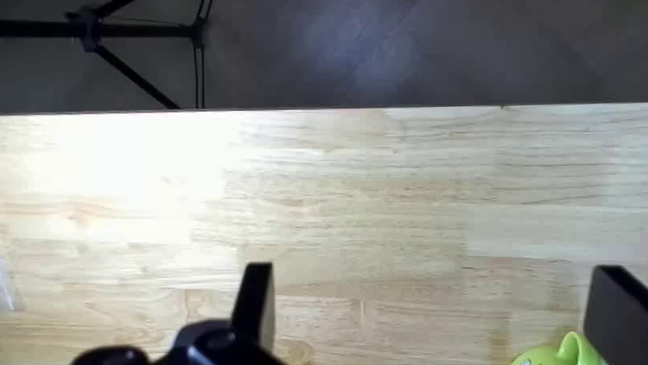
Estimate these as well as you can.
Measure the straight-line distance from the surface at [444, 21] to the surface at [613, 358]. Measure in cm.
roughly 124.4 centimeters

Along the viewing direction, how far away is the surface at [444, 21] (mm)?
roughly 1307 millimeters

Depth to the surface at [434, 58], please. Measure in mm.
roughly 1325 millimeters

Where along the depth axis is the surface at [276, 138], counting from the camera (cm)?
roughly 56.9 centimeters

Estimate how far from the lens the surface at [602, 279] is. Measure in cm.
roughly 15.0 centimeters

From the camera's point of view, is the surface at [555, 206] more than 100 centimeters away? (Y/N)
N

